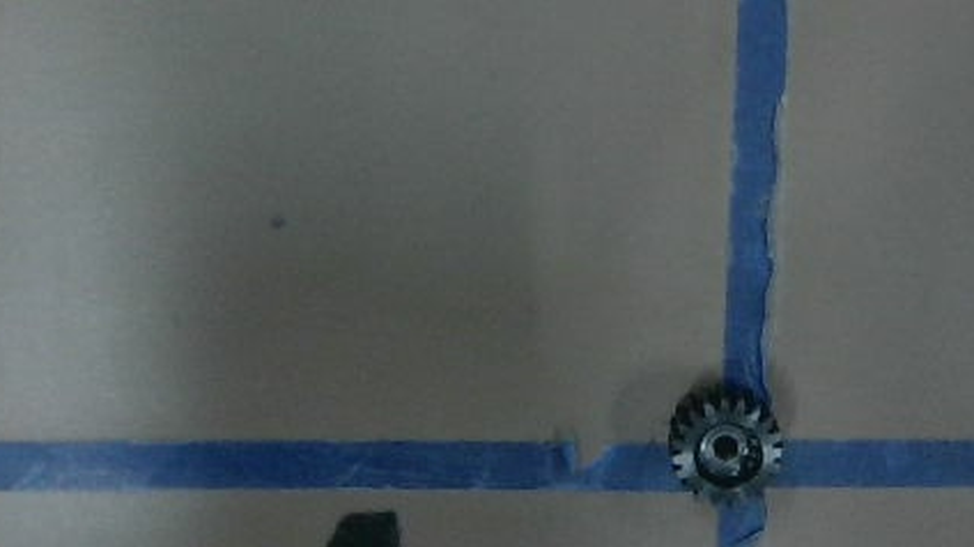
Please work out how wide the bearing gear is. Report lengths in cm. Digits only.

2.2

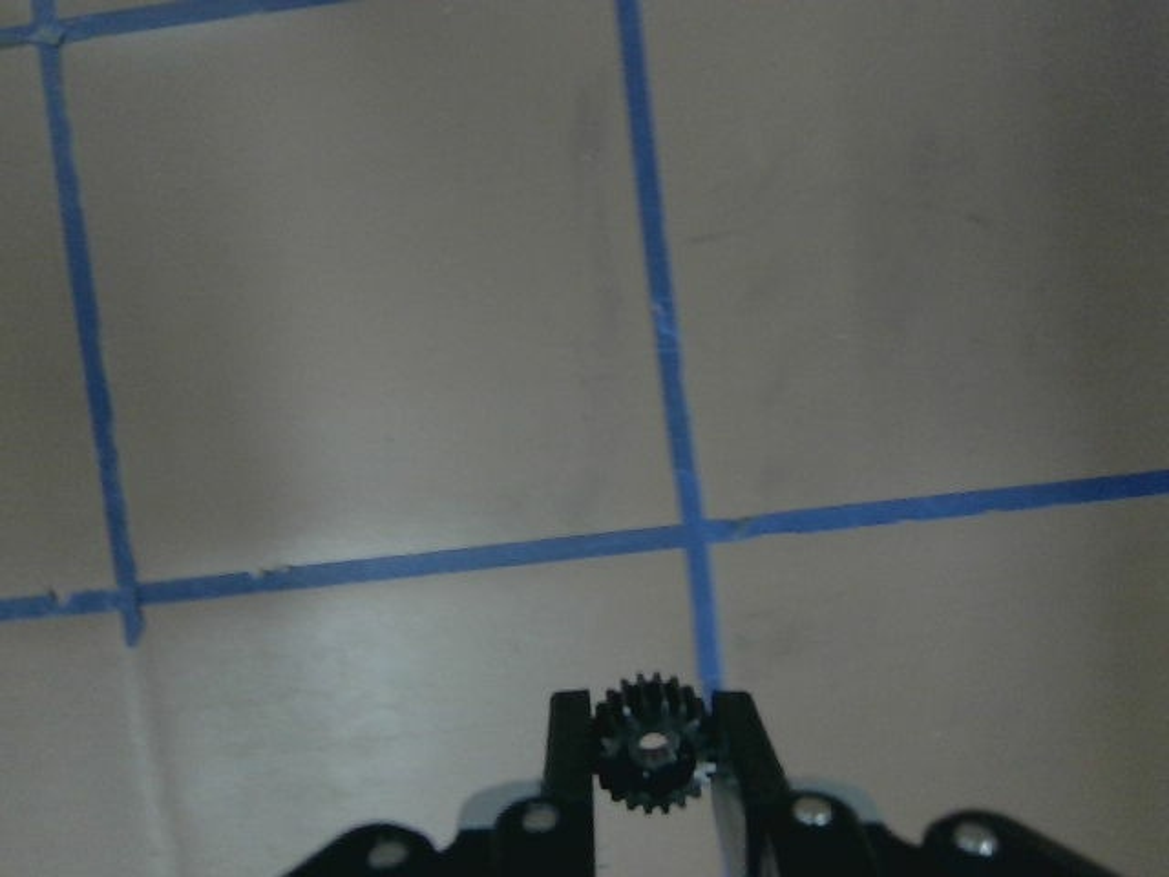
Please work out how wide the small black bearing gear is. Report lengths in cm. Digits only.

1.8

